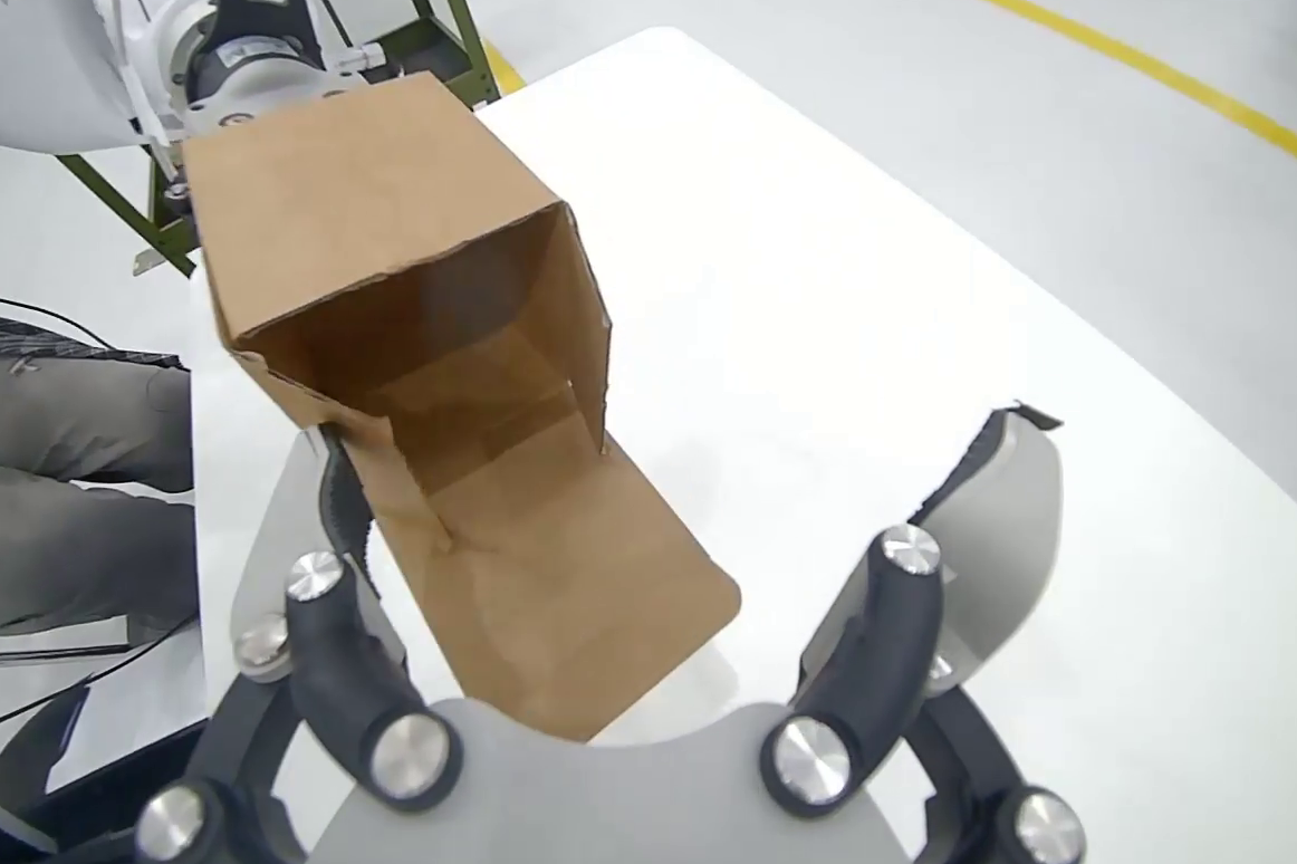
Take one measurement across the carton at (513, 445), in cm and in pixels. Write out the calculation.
True span ≈ 19.9 cm
Endpoints: (282, 110), (669, 670)
Apparent span = √((669 − 282)² + (670 − 110)²) = 681 px
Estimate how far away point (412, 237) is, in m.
0.128
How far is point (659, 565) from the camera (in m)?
0.167
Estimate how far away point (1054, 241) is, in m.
1.070
